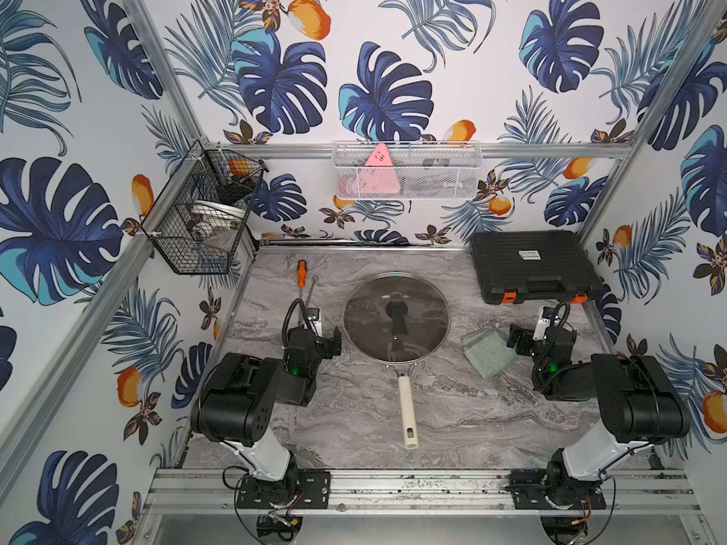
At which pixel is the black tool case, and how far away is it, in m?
(542, 263), 1.110 m
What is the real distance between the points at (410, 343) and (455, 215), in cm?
48.9
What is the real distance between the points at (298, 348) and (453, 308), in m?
0.53
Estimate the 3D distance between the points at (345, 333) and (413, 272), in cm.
37.2
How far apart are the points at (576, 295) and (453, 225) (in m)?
0.46
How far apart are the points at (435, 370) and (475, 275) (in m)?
0.38
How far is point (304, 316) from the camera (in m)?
0.81
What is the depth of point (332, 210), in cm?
115.0
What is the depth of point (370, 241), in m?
1.30
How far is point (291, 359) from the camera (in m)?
0.75
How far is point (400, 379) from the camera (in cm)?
83.4
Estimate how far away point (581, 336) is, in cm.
101.4
